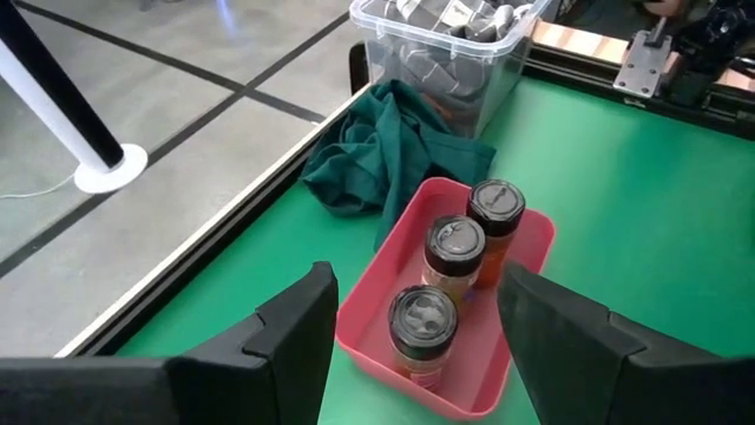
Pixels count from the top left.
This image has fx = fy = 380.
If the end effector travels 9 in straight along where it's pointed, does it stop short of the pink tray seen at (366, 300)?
No.
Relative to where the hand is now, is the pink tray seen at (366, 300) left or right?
Left.
